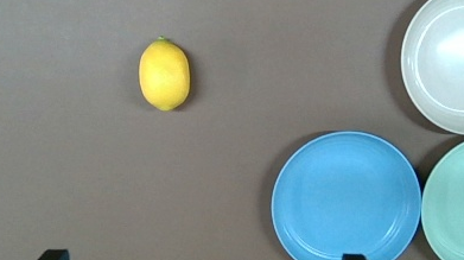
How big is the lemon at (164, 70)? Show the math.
True size ≈ 9.0 cm
Opposite edges: (164, 38), (164, 111)
Apparent size = 111 − 38 = 73 px
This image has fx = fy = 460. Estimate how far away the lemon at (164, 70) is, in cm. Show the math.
Distance = focal length × true size ÷ apparent size = 460 × 9.0 ÷ 73 = 56.7 cm
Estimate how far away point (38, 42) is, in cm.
60.6
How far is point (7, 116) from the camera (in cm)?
61.5
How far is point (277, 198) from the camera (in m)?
0.610
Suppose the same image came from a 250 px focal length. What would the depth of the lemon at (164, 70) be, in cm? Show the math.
Distance = focal length × true size ÷ apparent size = 250 × 9.0 ÷ 73 = 30.8 cm
